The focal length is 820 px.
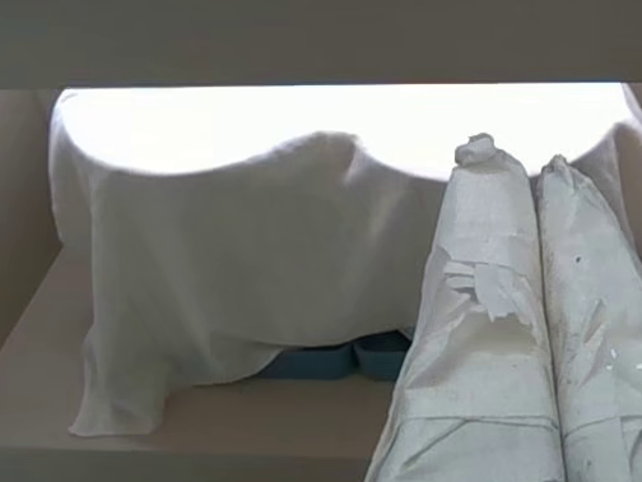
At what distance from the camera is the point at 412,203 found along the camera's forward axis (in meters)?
0.652

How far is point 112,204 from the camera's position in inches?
28.90

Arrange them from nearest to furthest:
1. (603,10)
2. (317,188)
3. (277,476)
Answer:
(603,10)
(317,188)
(277,476)

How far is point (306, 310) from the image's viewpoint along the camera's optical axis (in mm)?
755

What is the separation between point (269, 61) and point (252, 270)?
290mm

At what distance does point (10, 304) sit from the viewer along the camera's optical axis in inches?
37.24

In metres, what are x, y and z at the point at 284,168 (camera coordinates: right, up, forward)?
(-0.027, 0.059, 0.692)

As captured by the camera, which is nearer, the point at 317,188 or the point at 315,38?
the point at 315,38

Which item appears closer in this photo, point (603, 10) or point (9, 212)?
point (603, 10)

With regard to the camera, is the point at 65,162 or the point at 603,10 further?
the point at 65,162

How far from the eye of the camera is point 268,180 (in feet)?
2.284

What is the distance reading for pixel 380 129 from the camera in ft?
2.224

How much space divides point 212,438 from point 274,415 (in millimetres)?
61

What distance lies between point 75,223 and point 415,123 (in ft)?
1.186

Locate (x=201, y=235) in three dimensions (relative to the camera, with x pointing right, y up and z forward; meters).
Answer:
(-0.097, 0.005, 0.727)

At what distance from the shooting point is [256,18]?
462 mm

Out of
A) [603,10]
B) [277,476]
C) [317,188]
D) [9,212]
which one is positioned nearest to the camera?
[603,10]

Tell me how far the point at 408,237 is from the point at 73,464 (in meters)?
0.411

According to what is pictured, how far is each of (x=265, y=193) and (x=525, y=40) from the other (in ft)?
1.026

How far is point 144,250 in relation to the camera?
748mm

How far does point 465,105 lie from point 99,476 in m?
0.504

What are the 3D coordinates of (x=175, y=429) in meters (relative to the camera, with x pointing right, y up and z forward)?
(-0.135, -0.178, 0.817)

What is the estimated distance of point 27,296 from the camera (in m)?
0.974
